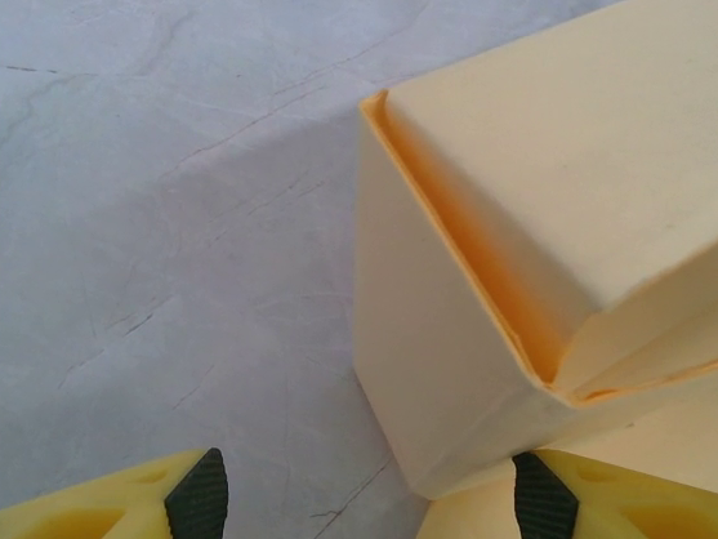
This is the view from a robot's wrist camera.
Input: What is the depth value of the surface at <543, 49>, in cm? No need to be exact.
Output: Approximately 7 centimetres.
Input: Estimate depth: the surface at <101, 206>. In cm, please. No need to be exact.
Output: Somewhere near 17 centimetres.
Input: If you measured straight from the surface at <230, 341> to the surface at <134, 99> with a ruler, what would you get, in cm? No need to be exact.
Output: Around 10 centimetres.
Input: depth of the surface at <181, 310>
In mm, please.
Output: It's roughly 156 millimetres from the lens.
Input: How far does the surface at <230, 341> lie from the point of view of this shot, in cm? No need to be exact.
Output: 15 centimetres from the camera.
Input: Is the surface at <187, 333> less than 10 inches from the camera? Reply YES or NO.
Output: YES
